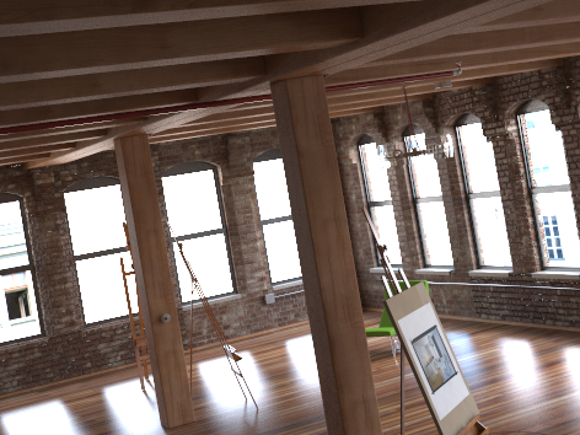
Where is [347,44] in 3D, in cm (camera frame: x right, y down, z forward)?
(33, -101, 635)

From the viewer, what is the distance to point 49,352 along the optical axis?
16071 mm

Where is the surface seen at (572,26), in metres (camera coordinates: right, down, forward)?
(2.26, -1.54, 8.52)

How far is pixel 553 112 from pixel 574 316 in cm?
246

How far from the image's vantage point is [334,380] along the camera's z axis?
7.63 m

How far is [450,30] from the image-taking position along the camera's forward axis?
19.7ft

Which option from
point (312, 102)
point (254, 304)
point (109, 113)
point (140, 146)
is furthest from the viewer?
point (254, 304)

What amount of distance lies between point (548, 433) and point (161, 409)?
4.60 metres

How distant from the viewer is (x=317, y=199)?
7.60 m

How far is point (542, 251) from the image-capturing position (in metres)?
13.4

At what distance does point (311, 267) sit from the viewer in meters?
7.67

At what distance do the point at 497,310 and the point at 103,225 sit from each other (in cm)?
604

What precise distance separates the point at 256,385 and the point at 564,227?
4.15m

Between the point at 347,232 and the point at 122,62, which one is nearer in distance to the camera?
the point at 122,62

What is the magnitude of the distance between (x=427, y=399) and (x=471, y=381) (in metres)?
4.67

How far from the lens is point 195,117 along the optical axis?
33.5 feet

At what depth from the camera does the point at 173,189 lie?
55.9 ft

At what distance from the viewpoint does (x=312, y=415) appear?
36.2 ft

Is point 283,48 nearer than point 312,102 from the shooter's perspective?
Yes

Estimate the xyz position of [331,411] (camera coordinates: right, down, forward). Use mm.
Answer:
(297, 1360, 7778)

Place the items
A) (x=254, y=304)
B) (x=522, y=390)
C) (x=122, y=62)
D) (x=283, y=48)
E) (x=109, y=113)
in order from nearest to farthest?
(x=122, y=62) → (x=283, y=48) → (x=109, y=113) → (x=522, y=390) → (x=254, y=304)

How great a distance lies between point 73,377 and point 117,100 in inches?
332

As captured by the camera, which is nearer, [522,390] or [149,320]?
[522,390]
